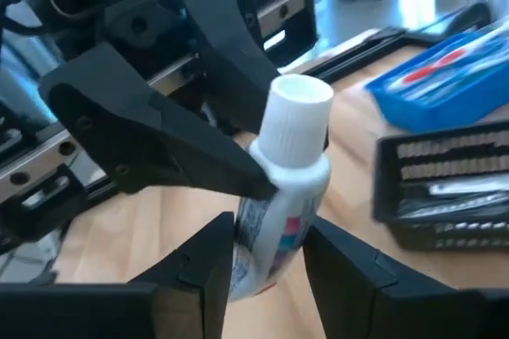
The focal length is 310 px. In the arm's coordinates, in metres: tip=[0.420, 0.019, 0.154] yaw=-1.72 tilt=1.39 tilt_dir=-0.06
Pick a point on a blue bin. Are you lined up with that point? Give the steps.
Blue bin: pixel (501, 85)
Where the gripper would land if it went straight down: (274, 223)
Offset right in the image ≈ 0.236 m
Offset up in the image ≈ 0.251 m
Image right, in the arm's axes = (cos(yaw), sin(yaw)) = (cos(-1.72), sin(-1.72)) = (-0.149, -0.989)
Image up, in the arm's axes = (-sin(yaw), cos(yaw)) = (0.989, -0.149)
Move = offset right · image right + offset up · image up = 0.236 · (-0.149, -0.989) + 0.251 · (0.989, -0.149) = (0.213, -0.271) m
Goal = tip + move = (0.420, 0.019) + (0.213, -0.271) = (0.633, -0.252) m
Distance to move = √(0.213² + (-0.271)²) = 0.345 m
Lined up (within 0.02 m)? 0.345 ≥ 0.02, so no
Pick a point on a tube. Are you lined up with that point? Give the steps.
Tube: pixel (275, 219)
Where the gripper would land if it went straight down: (274, 223)
Offset right in the image ≈ 0.006 m
Offset up in the image ≈ -0.017 m
Image right, in the arm's axes = (cos(yaw), sin(yaw)) = (cos(-1.72), sin(-1.72)) = (-0.149, -0.989)
Image up, in the arm's axes = (-sin(yaw), cos(yaw)) = (0.989, -0.149)
Move = offset right · image right + offset up · image up = 0.006 · (-0.149, -0.989) + (-0.017) · (0.989, -0.149) = (-0.018, -0.003) m
Goal = tip + move = (0.420, 0.019) + (-0.018, -0.003) = (0.402, 0.016) m
Distance to move = √((-0.018)² + (-0.003)²) = 0.018 m
Lined up (within 0.02 m)? 0.018 < 0.02, so yes
